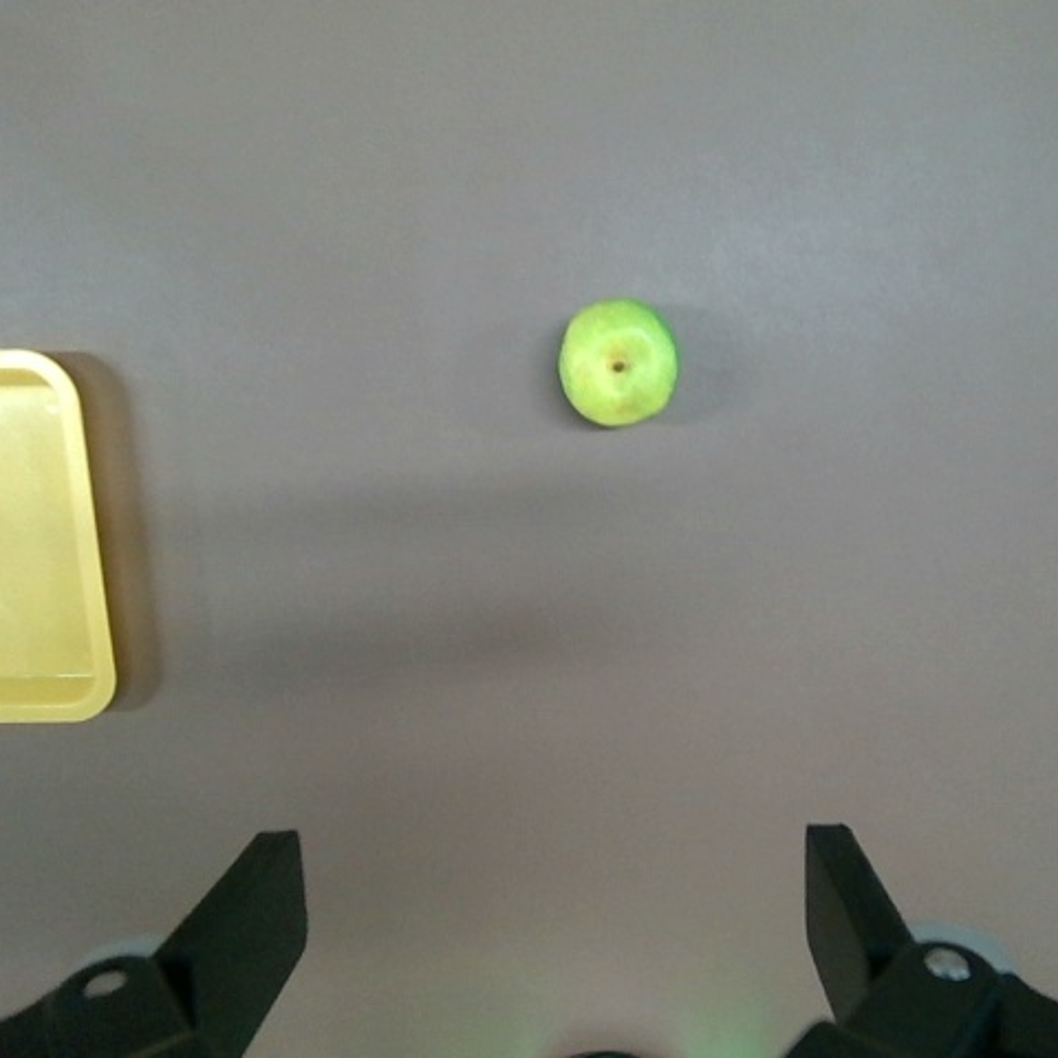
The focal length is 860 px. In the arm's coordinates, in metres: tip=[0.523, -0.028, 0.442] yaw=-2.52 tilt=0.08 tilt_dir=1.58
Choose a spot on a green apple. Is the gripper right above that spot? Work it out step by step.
Green apple: at (618, 364)
Spot straight below the gripper: (618, 503)
Error right in the image ≈ 0.003 m
Error up in the image ≈ 0.095 m
Image right, in the arm's axes = (cos(yaw), sin(yaw)) = (cos(-2.52), sin(-2.52)) = (-0.813, -0.582)
Image up, in the arm's axes = (-sin(yaw), cos(yaw)) = (0.582, -0.813)
Move = error right × image right + error up × image up = 0.003 × (-0.813, -0.582) + 0.095 × (0.582, -0.813) = (0.053, -0.079) m
New position = tip + move = (0.523, -0.028) + (0.053, -0.079) = (0.576, -0.107) m
Distance to move = √(0.053² + (-0.079)²) = 0.095 m
Lined up (within 0.02 m)? 0.095 ≥ 0.02, so no
